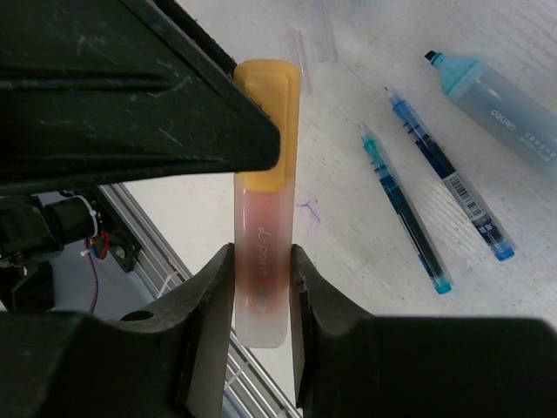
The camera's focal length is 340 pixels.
Q1. Need the farther of point column 210, row 326 and point column 535, row 57 from the camera. Reply in plain English.
A1. Point column 535, row 57 sits farther back.

Q2. Need the farther of point column 237, row 364 and point column 149, row 106 from the camera. Reply in plain English.
A2. Point column 237, row 364 sits farther back.

Q3. Need the farther of point column 419, row 97 and point column 318, row 401 from the camera. Reply in plain English.
A3. Point column 419, row 97 sits farther back.

Q4. Based on this photo, what's the distance between point column 237, row 364 and point column 535, row 57? Reply in plain English.
A4. Best guess: 16 in.

